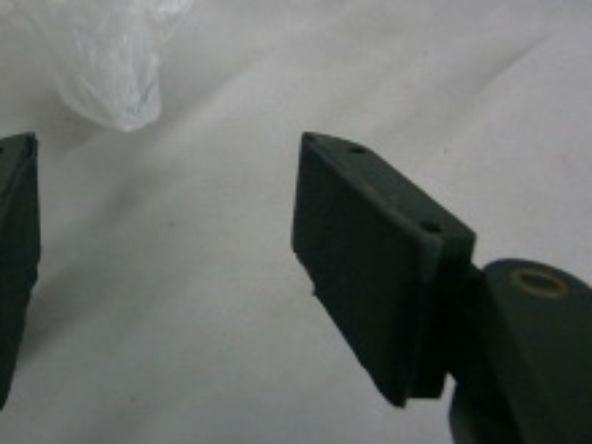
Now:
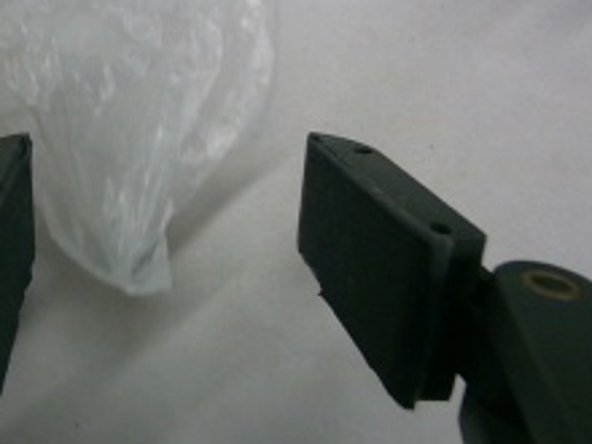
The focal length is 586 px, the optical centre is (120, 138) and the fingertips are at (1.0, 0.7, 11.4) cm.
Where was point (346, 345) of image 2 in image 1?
[338, 345]
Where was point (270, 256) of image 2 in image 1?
[264, 259]
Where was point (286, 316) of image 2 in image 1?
[280, 318]
